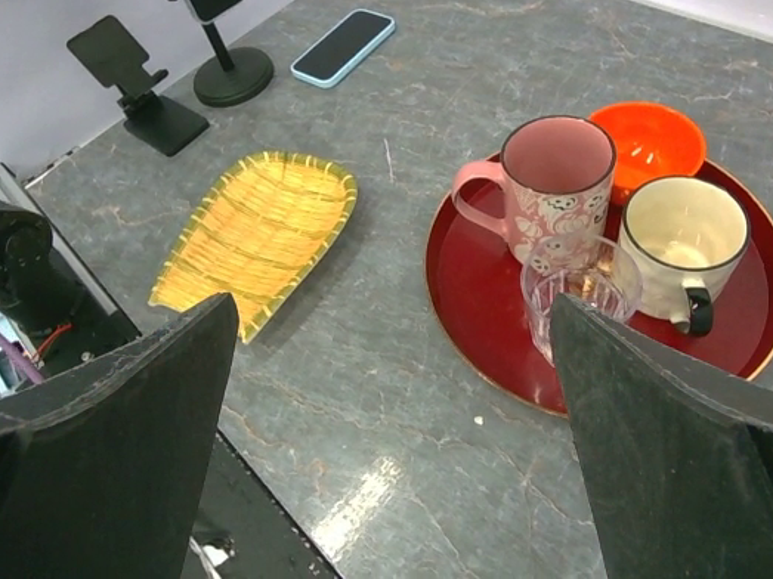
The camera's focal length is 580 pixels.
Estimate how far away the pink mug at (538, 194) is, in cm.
49.5
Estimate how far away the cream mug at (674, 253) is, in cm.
45.6
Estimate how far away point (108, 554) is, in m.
0.083
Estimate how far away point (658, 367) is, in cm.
9.4
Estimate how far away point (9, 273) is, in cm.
50.1
